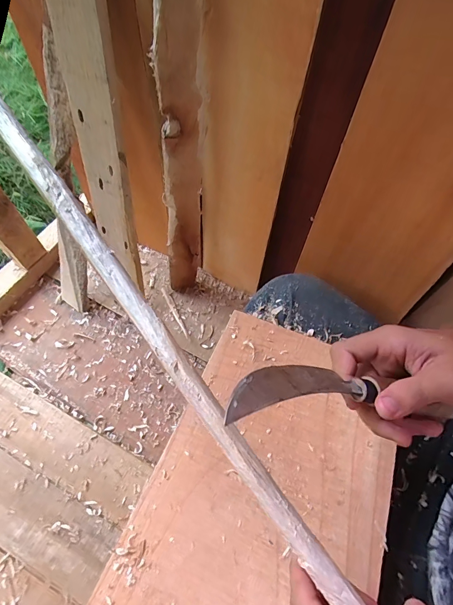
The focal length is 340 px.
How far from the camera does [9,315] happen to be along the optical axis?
63.0cm

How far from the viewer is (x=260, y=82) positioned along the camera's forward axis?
1.103 feet

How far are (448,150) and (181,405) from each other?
1.596 ft

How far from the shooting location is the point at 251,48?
31.6cm

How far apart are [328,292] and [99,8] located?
39.4cm

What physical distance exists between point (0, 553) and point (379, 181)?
0.663 meters

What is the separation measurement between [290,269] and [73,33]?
40.7cm

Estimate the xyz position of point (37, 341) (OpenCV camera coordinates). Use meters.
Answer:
(-0.335, 0.069, 0.609)

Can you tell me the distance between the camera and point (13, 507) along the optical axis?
487 millimetres

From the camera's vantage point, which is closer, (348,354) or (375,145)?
(348,354)

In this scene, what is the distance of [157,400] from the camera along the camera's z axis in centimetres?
57.0

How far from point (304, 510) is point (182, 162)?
1.293ft

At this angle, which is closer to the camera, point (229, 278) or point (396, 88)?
point (396, 88)

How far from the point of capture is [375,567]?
284mm

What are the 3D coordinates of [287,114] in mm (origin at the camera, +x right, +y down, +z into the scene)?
(61, -188, 345)

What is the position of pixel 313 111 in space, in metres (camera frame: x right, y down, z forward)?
(0.092, -0.204, 0.368)

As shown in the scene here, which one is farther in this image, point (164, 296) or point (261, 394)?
point (164, 296)

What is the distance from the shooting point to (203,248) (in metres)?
0.618

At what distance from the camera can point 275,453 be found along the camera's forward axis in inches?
12.89

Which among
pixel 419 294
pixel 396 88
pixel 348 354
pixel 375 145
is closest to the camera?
pixel 348 354

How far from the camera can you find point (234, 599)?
0.875 feet

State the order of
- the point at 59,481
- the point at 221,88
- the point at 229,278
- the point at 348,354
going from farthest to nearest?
the point at 229,278, the point at 59,481, the point at 221,88, the point at 348,354

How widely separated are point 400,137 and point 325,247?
0.580 ft
